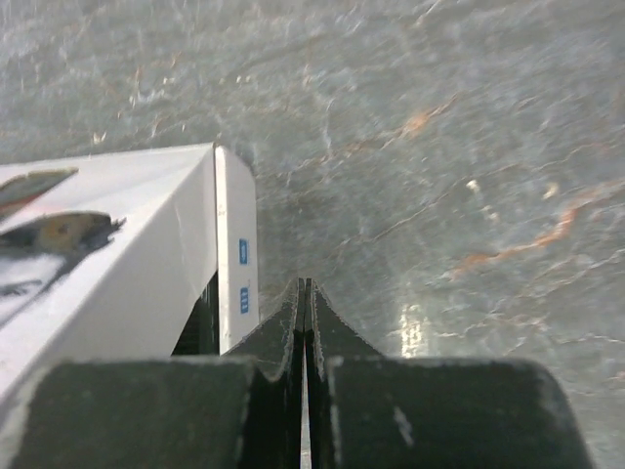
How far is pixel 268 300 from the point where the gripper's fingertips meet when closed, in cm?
12.3

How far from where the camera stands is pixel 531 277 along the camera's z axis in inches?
9.38

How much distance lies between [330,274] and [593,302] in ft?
0.534

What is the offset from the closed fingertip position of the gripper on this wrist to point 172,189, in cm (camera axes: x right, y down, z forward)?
(-6.1, -4.2, 2.4)

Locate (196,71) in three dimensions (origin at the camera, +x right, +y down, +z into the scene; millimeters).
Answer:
(-88, -126, 293)

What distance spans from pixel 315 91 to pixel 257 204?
92 millimetres

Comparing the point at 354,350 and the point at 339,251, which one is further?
the point at 339,251

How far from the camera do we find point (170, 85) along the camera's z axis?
11.64 inches

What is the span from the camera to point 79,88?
1.018ft

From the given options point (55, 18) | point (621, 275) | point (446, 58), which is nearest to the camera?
point (621, 275)

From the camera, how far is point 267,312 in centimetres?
26.5

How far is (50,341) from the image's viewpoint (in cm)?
10.0

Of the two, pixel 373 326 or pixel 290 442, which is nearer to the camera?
pixel 290 442

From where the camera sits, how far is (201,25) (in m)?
0.296

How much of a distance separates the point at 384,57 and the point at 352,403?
0.279 meters

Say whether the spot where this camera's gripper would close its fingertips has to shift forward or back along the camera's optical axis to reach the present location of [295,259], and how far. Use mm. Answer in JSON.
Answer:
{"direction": "forward", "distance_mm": 116}

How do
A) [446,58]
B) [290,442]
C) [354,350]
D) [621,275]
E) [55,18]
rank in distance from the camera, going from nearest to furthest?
[290,442]
[354,350]
[621,275]
[446,58]
[55,18]

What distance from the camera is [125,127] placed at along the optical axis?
29.9cm

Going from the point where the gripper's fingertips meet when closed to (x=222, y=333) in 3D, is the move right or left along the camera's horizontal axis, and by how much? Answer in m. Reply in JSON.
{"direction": "left", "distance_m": 0.047}

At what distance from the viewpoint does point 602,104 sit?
0.791ft

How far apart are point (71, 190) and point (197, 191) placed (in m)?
0.059

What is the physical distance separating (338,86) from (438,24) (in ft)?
0.266

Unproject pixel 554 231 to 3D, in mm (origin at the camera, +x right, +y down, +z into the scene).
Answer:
(154, -3, 239)

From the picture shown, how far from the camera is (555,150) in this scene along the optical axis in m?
0.243

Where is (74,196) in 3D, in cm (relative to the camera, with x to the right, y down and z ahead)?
(-10.9, -1.8, 17.4)

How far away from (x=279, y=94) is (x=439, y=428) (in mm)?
278

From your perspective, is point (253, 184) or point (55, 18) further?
point (55, 18)
